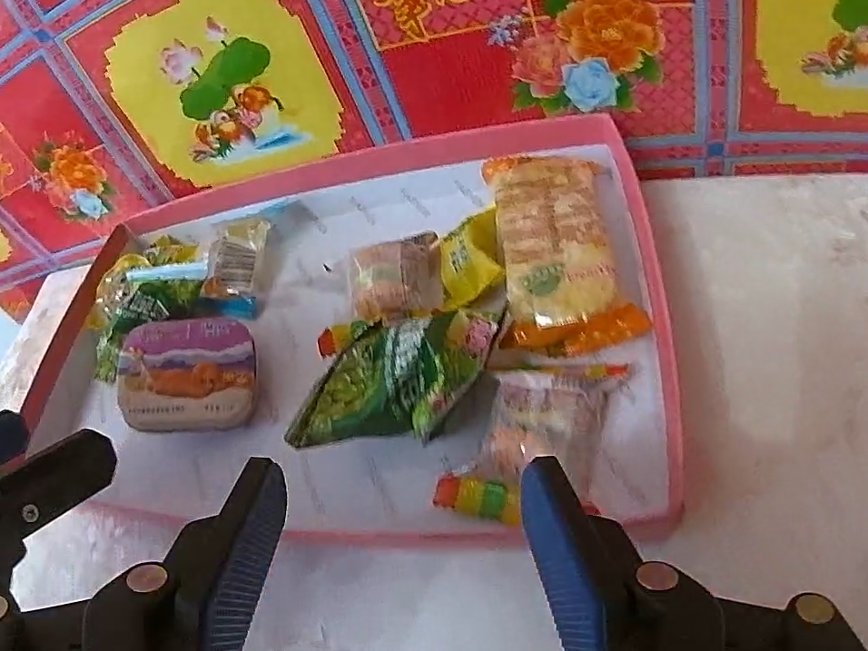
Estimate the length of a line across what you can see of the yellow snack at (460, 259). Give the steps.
Real size ≈ 2.2 cm
Edge pixels: (440, 262), (495, 255)
Size in pixels = √((495 − 440)² + (262 − 255)²) = 55 px
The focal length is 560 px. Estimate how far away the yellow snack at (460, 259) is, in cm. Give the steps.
Distance = focal length × real size ÷ size in pixels = 560 × 2.2 ÷ 55 = 22.4 cm
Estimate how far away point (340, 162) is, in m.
0.262
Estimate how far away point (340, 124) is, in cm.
24.7
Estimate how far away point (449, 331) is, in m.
0.180
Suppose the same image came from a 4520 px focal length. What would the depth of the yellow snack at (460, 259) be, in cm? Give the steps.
Distance = focal length × real size ÷ size in pixels = 4520 × 2.2 ÷ 55 = 180.8 cm
